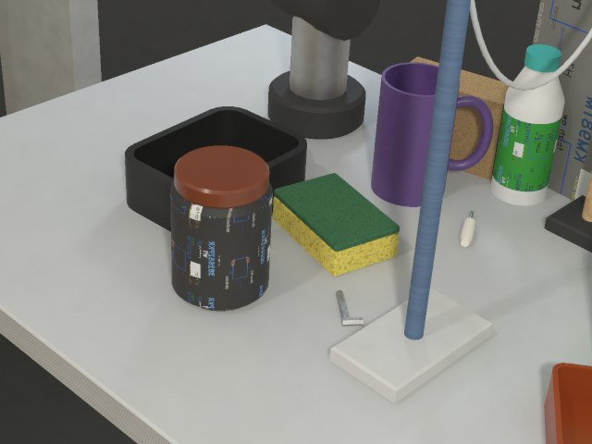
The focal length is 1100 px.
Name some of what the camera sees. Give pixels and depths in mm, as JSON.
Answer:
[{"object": "mug", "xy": [413, 132], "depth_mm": 954}, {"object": "sponge", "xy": [335, 224], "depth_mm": 907}, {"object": "plug", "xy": [467, 230], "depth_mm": 946}, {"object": "hex key", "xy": [345, 314], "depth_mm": 848}]

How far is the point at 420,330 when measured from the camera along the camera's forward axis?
0.807 meters

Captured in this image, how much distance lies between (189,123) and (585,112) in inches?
14.02

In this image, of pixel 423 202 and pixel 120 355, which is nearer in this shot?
pixel 423 202

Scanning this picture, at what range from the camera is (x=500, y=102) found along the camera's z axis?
1.000 meters

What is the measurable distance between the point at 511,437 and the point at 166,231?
1.149 feet

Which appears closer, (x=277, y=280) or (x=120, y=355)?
(x=120, y=355)

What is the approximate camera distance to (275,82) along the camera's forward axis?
1.115 m

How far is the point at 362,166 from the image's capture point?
1052mm

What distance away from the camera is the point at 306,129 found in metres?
1.083

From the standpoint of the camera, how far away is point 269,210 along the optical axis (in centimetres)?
82.8

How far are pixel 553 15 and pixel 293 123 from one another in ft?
0.895

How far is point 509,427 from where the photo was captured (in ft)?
2.488

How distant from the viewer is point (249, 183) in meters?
0.803

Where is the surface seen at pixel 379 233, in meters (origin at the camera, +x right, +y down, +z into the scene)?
(0.068, 0.009, 0.899)

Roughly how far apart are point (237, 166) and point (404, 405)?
0.215 meters

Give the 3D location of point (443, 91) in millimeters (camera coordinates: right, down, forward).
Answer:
(94, -83, 701)

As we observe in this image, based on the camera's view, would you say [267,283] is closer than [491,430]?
No
